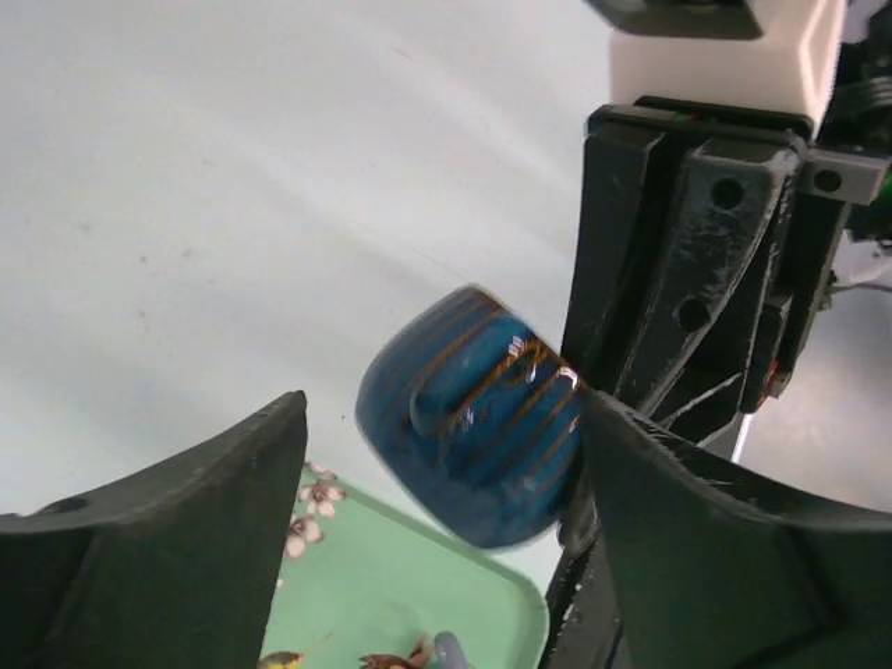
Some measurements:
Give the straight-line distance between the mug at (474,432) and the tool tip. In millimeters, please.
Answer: 11 millimeters
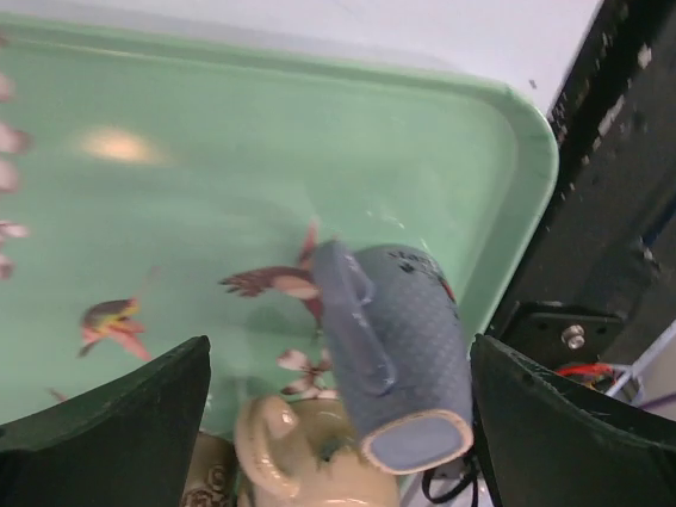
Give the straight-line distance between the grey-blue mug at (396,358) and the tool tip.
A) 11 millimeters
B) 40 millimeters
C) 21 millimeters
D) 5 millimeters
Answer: B
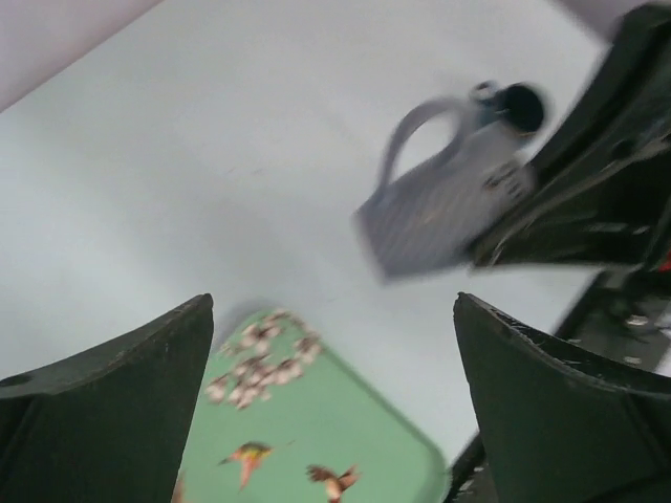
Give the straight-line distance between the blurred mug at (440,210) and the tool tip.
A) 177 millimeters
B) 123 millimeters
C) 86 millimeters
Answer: C
